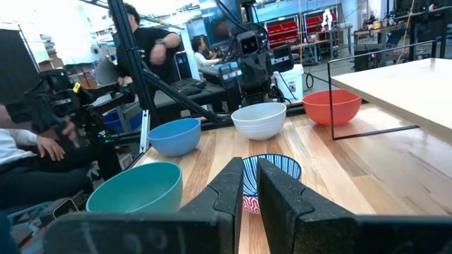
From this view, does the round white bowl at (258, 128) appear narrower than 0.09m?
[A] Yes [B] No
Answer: B
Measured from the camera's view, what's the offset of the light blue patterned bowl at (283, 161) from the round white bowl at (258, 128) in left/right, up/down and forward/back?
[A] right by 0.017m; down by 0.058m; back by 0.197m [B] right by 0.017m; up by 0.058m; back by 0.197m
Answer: A
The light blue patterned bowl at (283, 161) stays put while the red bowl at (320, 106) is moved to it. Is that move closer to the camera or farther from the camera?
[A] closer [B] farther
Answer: A
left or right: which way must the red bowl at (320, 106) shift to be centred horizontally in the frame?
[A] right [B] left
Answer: B
